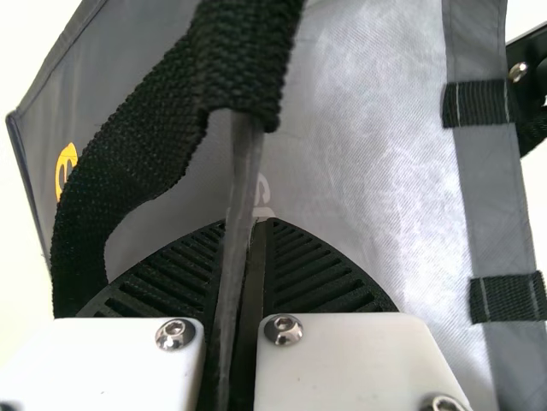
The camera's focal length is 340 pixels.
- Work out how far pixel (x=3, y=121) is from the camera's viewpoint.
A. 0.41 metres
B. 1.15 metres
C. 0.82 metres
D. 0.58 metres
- A
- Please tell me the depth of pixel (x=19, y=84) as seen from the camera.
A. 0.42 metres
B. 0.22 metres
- A
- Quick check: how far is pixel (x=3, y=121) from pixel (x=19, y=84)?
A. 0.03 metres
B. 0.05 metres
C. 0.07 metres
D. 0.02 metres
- B
